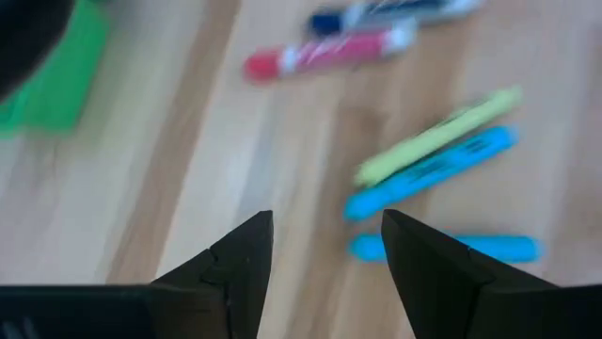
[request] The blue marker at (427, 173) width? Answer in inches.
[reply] 0.7 in.
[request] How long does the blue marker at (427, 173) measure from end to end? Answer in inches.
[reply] 5.0 in.
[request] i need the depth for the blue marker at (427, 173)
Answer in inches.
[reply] 8.1 in.
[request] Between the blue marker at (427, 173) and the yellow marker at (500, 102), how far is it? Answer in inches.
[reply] 2.8 in.
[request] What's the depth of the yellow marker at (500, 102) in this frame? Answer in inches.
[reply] 8.2 in.
